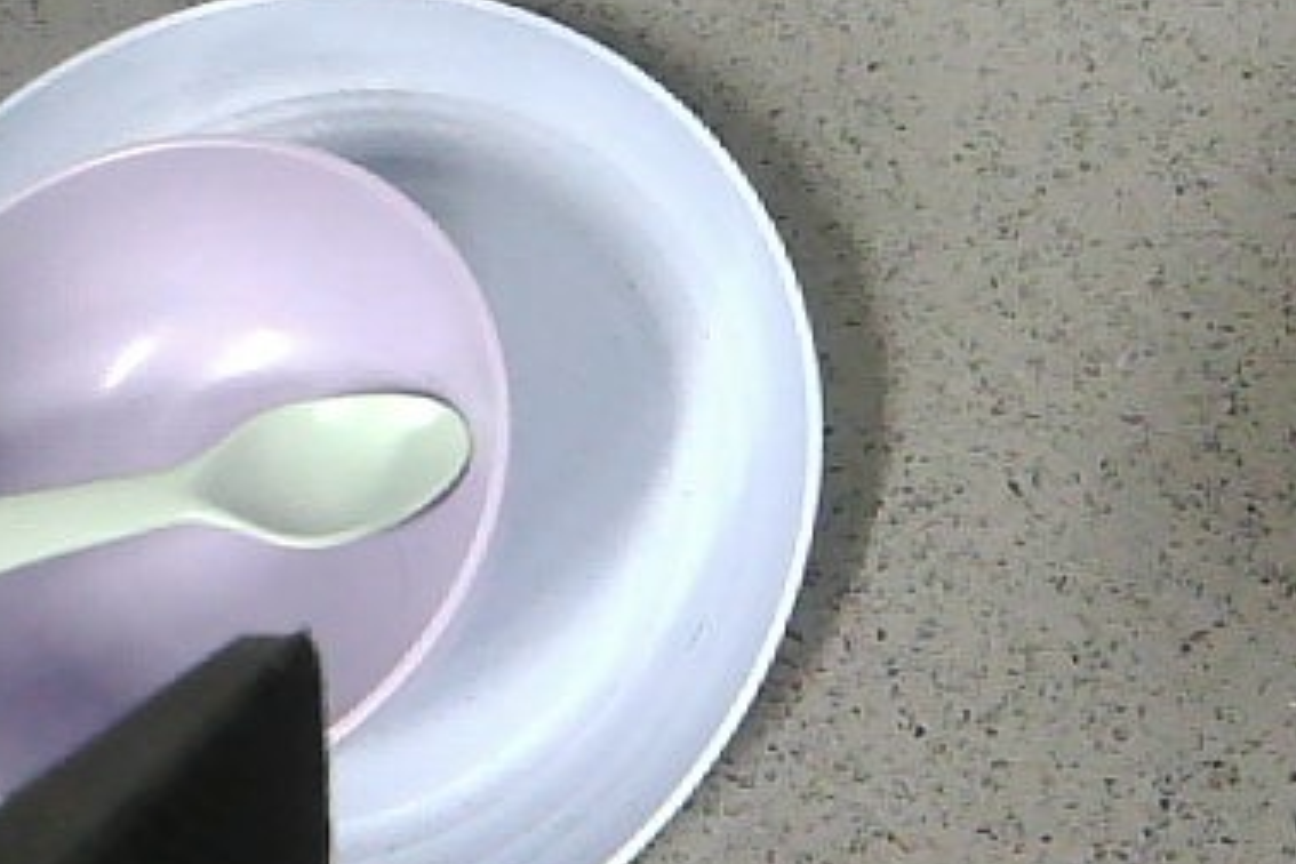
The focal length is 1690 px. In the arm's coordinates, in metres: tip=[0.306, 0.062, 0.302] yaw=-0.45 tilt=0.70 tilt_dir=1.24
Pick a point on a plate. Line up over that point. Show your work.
Plate: pixel (598, 666)
Going straight down, the gripper lands at: (948, 858)
Gap right in the picture ≈ -0.072 m
Gap up in the picture ≈ 0.037 m
Picture right, in the arm's axes = (cos(yaw), sin(yaw)) = (cos(-0.45), sin(-0.45)) = (0.900, -0.435)
Picture up, in the arm's axes = (-sin(yaw), cos(yaw)) = (0.435, 0.900)
Move = gap right × picture right + gap up × picture up = -0.072 × (0.900, -0.435) + 0.037 × (0.435, 0.900) = (-0.049, 0.065) m
Target = tip + move = (0.306, 0.062) + (-0.049, 0.065) = (0.257, 0.127) m
Distance to move = √((-0.049)² + 0.065²) = 0.081 m
Lined up before the move (within 0.02 m)? 0.081 ≥ 0.02, so no
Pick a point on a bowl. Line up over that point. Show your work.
Bowl: pixel (180, 289)
Going straight down, the gripper lands at: (948, 858)
Gap right in the picture ≈ -0.173 m
Gap up in the picture ≈ 0.121 m
Picture right, in the arm's axes = (cos(yaw), sin(yaw)) = (cos(-0.45), sin(-0.45)) = (0.900, -0.435)
Picture up, in the arm's axes = (-sin(yaw), cos(yaw)) = (0.435, 0.900)
Move = gap right × picture right + gap up × picture up = -0.173 × (0.900, -0.435) + 0.121 × (0.435, 0.900) = (-0.103, 0.184) m
Target = tip + move = (0.306, 0.062) + (-0.103, 0.184) = (0.203, 0.246) m
Distance to move = √((-0.103)² + 0.184²) = 0.211 m
Lined up before the move (within 0.02 m)? 0.211 ≥ 0.02, so no
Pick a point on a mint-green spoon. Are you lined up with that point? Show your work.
Mint-green spoon: pixel (324, 471)
Going straight down, the gripper lands at: (948, 858)
Gap right in the picture ≈ -0.133 m
Gap up in the picture ≈ 0.078 m
Picture right, in the arm's axes = (cos(yaw), sin(yaw)) = (cos(-0.45), sin(-0.45)) = (0.900, -0.435)
Picture up, in the arm's axes = (-sin(yaw), cos(yaw)) = (0.435, 0.900)
Move = gap right × picture right + gap up × picture up = -0.133 × (0.900, -0.435) + 0.078 × (0.435, 0.900) = (-0.086, 0.128) m
Target = tip + move = (0.306, 0.062) + (-0.086, 0.128) = (0.220, 0.190) m
Distance to move = √((-0.086)² + 0.128²) = 0.154 m
Lined up (within 0.02 m)? 0.154 ≥ 0.02, so no
